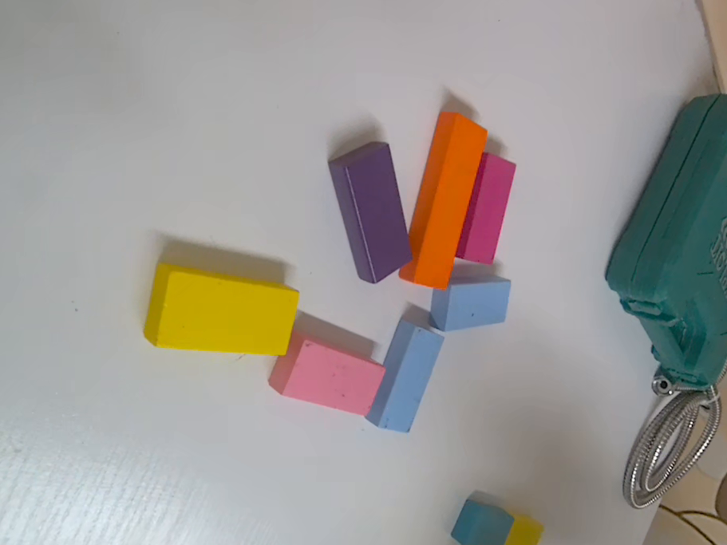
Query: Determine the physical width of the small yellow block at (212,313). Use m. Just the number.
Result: 0.030
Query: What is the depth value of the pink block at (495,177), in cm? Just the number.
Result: 31.7
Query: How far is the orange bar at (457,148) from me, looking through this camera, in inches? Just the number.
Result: 11.4
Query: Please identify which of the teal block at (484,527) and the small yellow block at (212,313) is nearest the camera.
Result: small yellow block
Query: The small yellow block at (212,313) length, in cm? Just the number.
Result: 6.0
